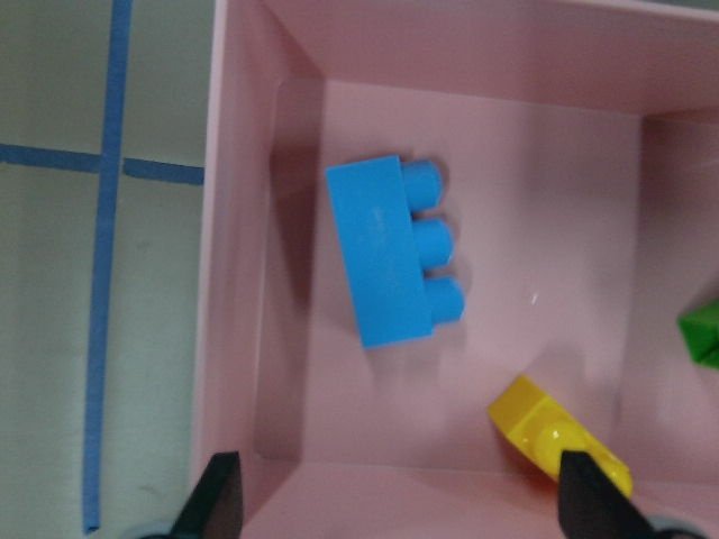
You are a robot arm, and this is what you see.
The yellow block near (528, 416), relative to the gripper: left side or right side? Right.
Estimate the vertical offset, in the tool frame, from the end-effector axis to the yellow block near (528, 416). 30 mm down.
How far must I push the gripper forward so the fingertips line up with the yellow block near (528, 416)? 109 mm.
